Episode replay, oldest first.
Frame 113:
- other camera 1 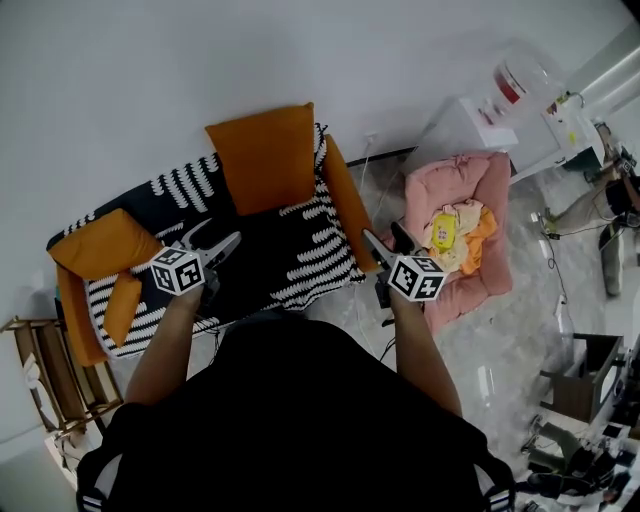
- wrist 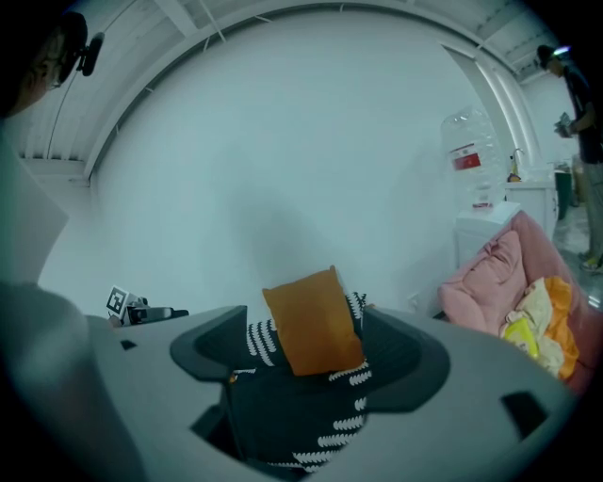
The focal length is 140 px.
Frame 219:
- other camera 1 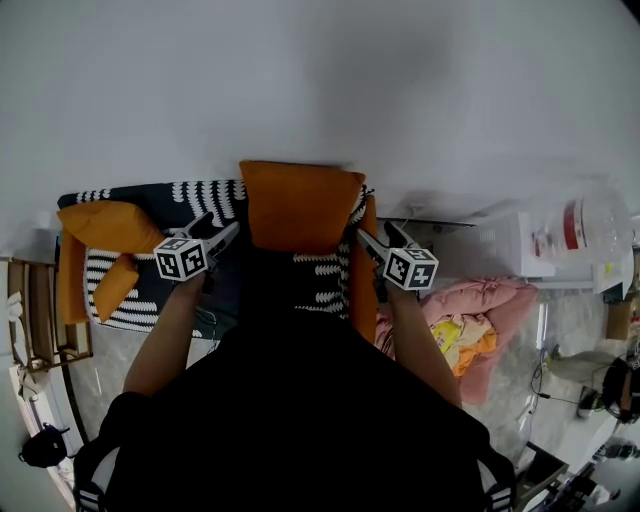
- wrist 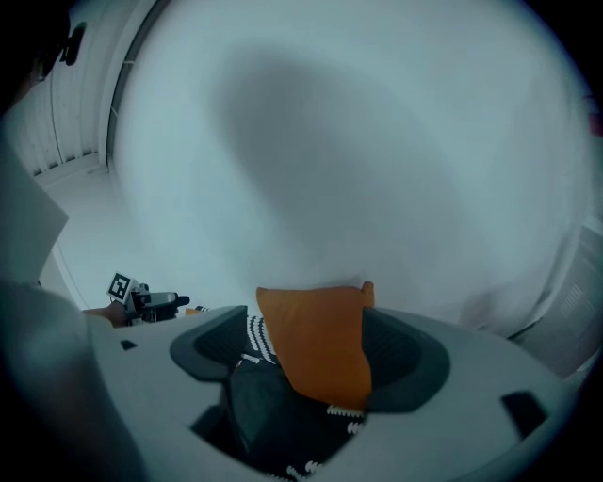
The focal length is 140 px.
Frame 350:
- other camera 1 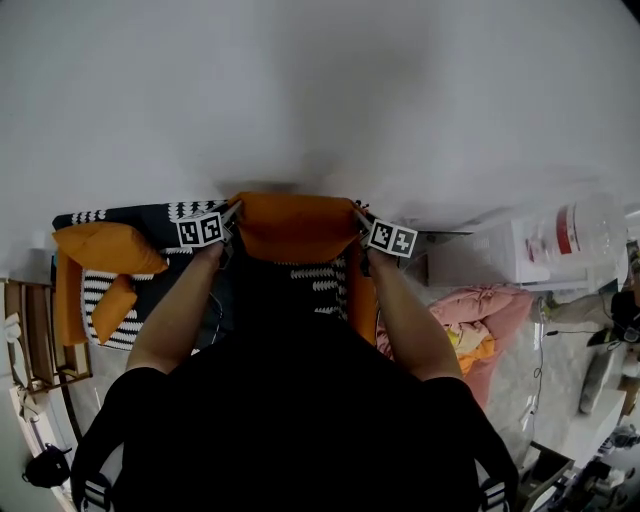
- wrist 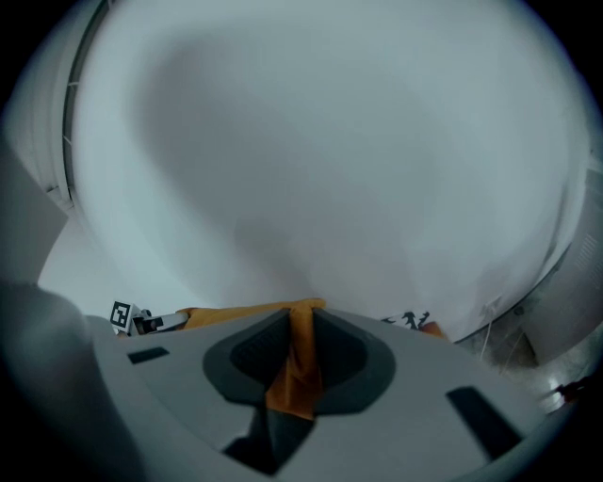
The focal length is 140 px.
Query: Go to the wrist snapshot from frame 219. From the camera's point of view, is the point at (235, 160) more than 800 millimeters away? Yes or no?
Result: No
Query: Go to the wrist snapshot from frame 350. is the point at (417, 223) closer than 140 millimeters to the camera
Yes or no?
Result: No
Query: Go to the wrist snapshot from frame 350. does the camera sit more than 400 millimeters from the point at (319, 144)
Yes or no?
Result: No
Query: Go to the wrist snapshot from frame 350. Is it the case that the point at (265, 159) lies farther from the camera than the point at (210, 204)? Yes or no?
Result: No
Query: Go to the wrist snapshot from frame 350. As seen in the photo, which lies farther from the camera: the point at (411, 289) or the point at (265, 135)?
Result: I think the point at (411, 289).
